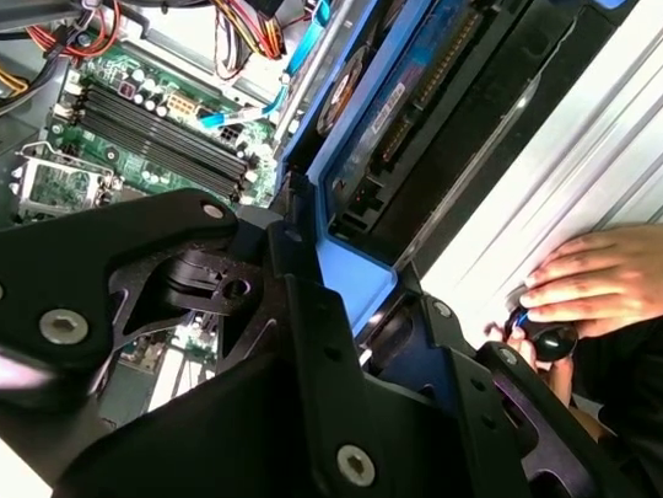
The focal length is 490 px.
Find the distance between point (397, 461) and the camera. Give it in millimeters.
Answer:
About 76 millimeters from the camera.
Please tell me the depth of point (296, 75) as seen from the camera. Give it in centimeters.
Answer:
Depth: 29.8 centimeters.
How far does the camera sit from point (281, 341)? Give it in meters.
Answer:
I'd say 0.086 meters.
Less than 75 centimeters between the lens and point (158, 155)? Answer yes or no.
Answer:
Yes.
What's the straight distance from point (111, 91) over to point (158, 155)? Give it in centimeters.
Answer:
They're about 5.7 centimeters apart.
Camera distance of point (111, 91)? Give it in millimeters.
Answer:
Roughly 356 millimeters from the viewpoint.
